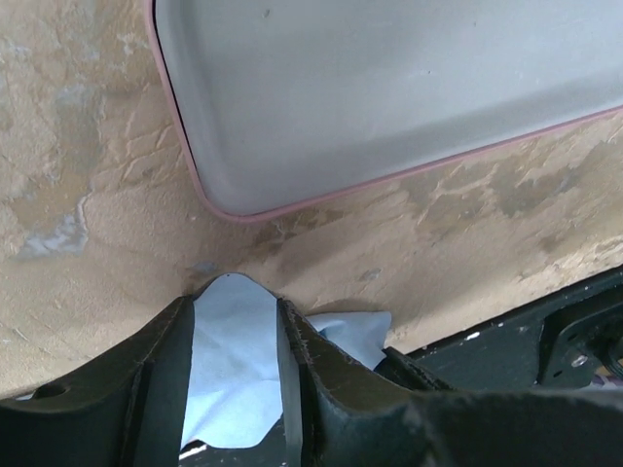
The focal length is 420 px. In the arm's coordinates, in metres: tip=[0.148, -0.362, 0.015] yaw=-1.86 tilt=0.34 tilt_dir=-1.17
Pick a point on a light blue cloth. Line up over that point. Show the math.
Light blue cloth: at (234, 396)
Spot straight below the gripper: (230, 293)
Error right in the picture ≈ 0.000 m
Error up in the picture ≈ -0.065 m
Picture right, in the arm's axes = (cos(yaw), sin(yaw)) = (cos(-1.86), sin(-1.86)) = (-0.285, -0.958)
Picture up, in the arm's axes = (-sin(yaw), cos(yaw)) = (0.958, -0.285)
Move = error right * picture right + error up * picture up = 0.000 * (-0.285, -0.958) + (-0.065) * (0.958, -0.285) = (-0.062, 0.019) m
New position = tip + move = (0.148, -0.362) + (-0.062, 0.019) = (0.086, -0.343) m
Distance to move = sqrt((-0.062)^2 + 0.019^2) = 0.065 m
Lined up before the move (within 0.02 m)? 0.065 >= 0.02, so no
